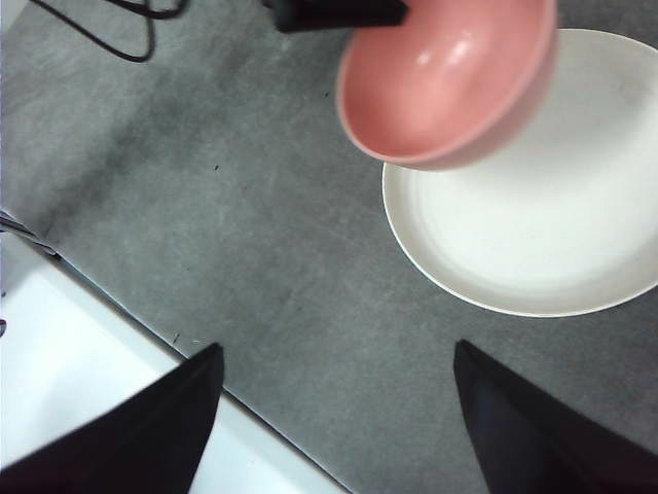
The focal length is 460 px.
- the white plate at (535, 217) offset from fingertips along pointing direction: 18.6cm.
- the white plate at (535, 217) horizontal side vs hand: Right.
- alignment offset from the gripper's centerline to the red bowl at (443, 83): 6.6cm to the right / 6.1cm up.
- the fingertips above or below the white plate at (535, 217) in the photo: Below.
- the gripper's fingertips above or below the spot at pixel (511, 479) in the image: Above.
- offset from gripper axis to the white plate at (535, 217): 12.9cm to the right / 2.1cm down.
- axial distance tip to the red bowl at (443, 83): 20.3cm.
